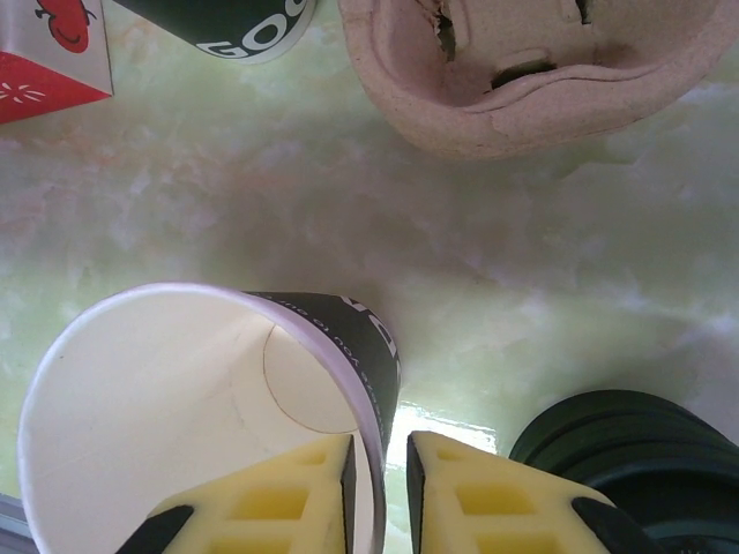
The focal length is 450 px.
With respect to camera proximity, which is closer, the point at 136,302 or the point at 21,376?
the point at 136,302

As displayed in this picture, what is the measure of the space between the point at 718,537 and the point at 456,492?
88 mm

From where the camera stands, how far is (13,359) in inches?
9.50

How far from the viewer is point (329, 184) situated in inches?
7.79

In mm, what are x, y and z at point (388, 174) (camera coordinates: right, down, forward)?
(7, -44, 192)

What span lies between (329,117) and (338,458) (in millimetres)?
156

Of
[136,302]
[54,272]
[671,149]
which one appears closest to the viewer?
[136,302]

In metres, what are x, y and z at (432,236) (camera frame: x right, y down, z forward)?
(0.025, -0.018, 0.190)

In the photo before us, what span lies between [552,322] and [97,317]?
15.8cm

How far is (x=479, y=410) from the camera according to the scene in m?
0.19

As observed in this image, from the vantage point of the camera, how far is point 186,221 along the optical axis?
21.4 centimetres

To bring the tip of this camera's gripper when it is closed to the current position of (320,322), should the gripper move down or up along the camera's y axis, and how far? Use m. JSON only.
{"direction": "up", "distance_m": 0.026}

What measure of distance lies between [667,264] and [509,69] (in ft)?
0.31

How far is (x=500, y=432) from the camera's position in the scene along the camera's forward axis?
0.19 meters

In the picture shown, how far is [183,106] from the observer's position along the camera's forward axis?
8.30 inches

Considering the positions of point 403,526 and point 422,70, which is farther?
point 403,526

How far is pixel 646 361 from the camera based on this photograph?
17.5 centimetres

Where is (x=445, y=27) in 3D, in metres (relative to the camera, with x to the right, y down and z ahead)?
(0.026, -0.089, 0.159)

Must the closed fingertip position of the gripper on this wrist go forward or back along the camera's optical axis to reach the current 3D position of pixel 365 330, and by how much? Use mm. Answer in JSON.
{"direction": "forward", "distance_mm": 52}

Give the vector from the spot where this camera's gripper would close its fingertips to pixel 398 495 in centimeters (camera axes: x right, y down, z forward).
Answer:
(1.0, 6.1, 10.7)

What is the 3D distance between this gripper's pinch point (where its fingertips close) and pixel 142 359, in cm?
7.6

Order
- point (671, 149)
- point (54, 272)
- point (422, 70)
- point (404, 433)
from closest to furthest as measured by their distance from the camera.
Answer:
point (422, 70), point (671, 149), point (404, 433), point (54, 272)

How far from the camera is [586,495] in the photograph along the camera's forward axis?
0.06m

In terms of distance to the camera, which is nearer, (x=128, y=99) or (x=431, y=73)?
(x=431, y=73)

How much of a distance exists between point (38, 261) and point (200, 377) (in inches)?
5.72

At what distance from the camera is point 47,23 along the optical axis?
183 millimetres

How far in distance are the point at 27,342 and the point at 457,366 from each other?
22.7 centimetres
